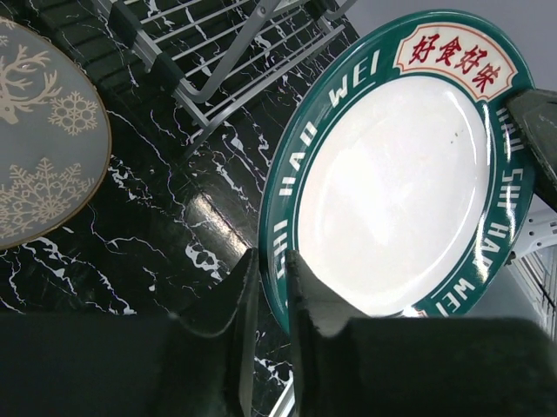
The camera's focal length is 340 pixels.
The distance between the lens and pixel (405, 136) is 19cm.
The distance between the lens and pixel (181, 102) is 34cm.
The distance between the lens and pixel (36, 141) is 30cm.
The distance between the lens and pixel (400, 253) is 22cm.
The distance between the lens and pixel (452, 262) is 24cm.
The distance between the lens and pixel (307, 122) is 14cm.
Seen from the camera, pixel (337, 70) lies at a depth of 14cm.
